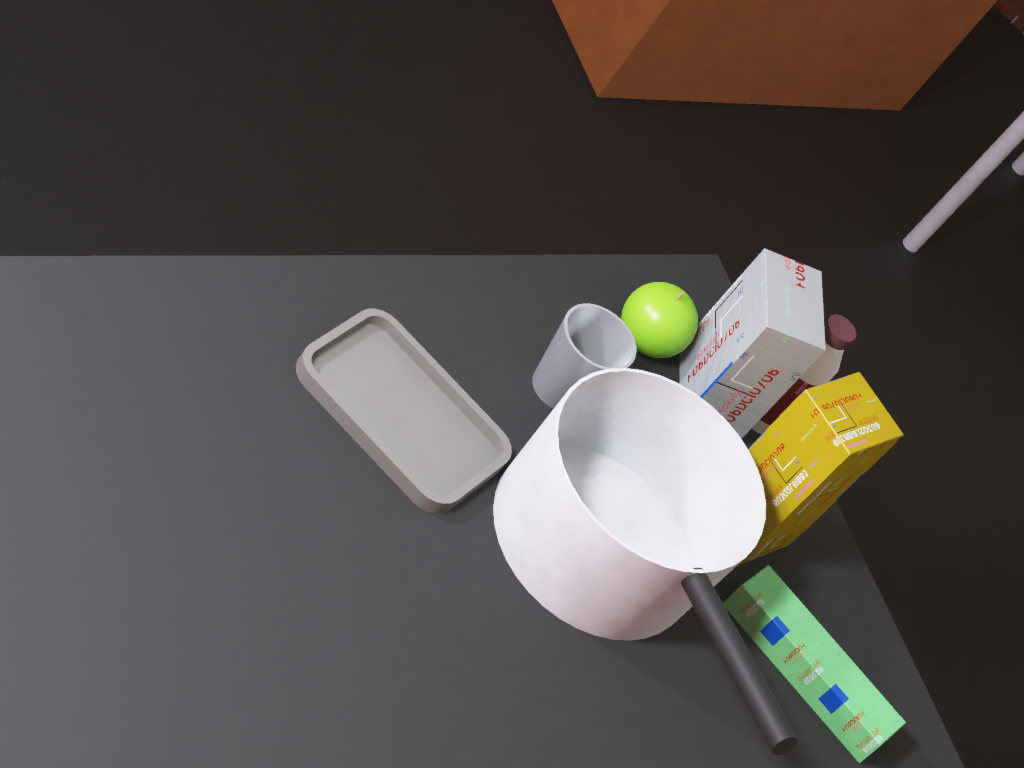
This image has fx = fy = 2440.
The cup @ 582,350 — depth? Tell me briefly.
Somewhere near 216 centimetres.
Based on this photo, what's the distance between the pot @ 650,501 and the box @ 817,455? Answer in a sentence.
I get 17 centimetres.
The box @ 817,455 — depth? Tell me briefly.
Somewhere near 205 centimetres.
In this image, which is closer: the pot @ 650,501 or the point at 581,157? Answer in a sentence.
It looks like the pot @ 650,501 is nearer.
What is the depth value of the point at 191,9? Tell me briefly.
335 centimetres from the camera.
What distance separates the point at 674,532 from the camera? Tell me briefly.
Looks like 212 centimetres.
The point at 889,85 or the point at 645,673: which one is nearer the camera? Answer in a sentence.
That would be the point at 645,673.
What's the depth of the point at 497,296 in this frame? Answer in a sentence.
I'd estimate 220 centimetres.
